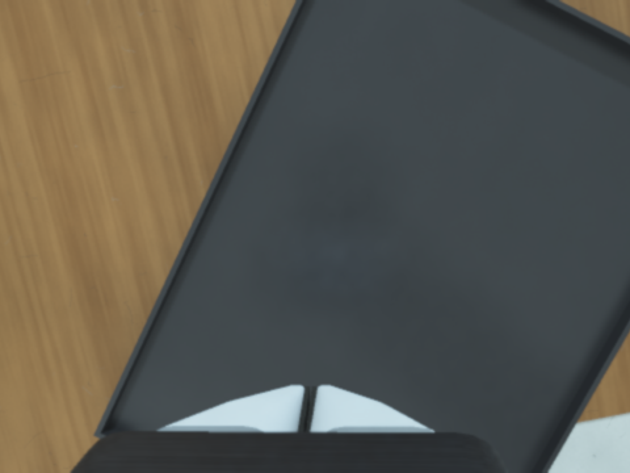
Prompt: Tell me the distance between the tray located at (436, 220) and pixel (431, 82). Give it in centimeters. A rough figure will do.
Response: 6

Prompt: Estimate the camera's range to the tray located at (436, 220). Give it in centimeters. A rough figure will do.
Response: 23

Prompt: Range to pixel (200, 159), in centimeters? A rough figure will do.
Response: 24

